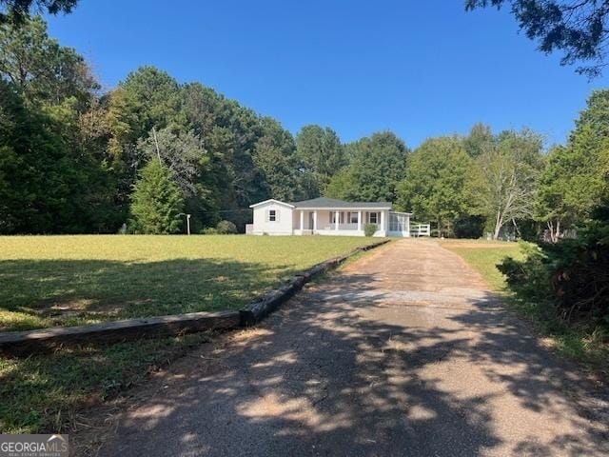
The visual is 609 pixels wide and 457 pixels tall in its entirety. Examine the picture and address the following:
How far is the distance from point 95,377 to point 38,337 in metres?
0.82

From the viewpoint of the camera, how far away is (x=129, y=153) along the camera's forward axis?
33.1m

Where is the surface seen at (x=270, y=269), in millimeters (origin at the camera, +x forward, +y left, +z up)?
(9289, 727, -891)

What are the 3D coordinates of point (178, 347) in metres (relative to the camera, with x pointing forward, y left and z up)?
(3.95, 1.15, -1.08)

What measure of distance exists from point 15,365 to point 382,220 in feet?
115

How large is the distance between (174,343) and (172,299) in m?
1.81

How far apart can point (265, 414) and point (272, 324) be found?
2299 mm

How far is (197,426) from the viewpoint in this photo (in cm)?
260

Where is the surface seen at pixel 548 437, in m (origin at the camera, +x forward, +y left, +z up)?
(2.53, -1.43, -1.22)

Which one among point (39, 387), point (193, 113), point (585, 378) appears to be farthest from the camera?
point (193, 113)

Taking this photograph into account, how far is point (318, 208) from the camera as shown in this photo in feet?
124

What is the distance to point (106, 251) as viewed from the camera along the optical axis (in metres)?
12.2

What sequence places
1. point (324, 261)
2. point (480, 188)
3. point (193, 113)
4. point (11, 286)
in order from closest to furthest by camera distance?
point (11, 286)
point (324, 261)
point (480, 188)
point (193, 113)

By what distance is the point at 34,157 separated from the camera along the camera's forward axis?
24.5 m

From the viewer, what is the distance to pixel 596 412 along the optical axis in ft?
9.37

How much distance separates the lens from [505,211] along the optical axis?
121 feet

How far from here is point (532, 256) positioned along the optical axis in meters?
7.06

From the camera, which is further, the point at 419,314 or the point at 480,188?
the point at 480,188

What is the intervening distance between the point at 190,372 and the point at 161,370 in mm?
243

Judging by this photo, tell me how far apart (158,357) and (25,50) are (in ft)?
111

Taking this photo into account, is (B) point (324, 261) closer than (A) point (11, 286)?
No

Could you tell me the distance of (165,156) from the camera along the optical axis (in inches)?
1324

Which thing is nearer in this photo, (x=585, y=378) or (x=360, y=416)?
(x=360, y=416)
